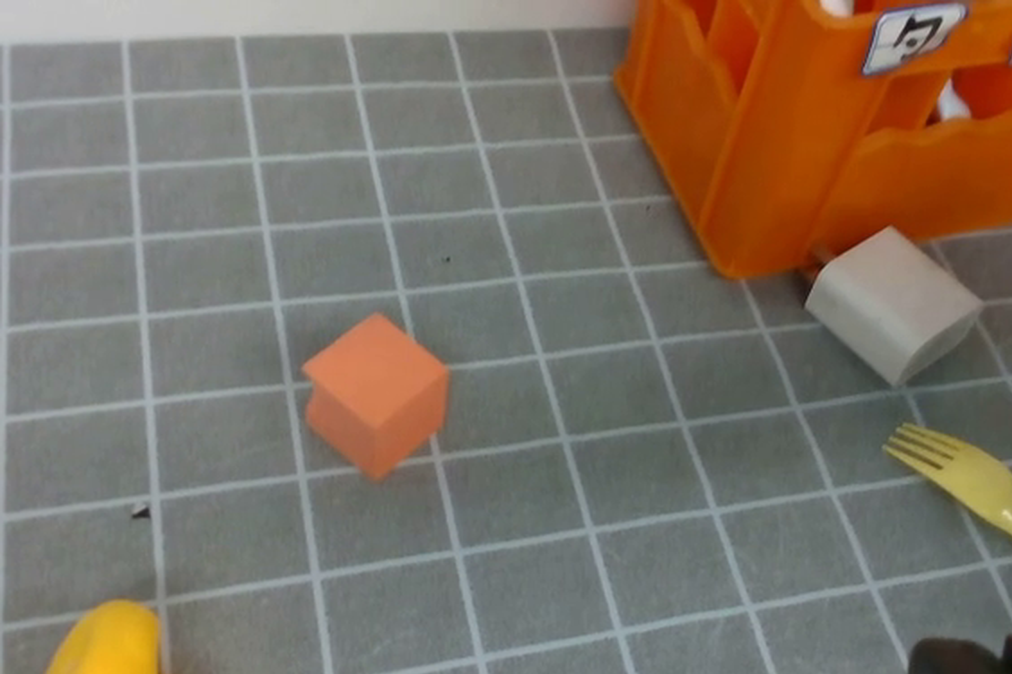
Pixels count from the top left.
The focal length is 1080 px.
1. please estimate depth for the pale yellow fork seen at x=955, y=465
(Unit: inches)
About 17.3in.
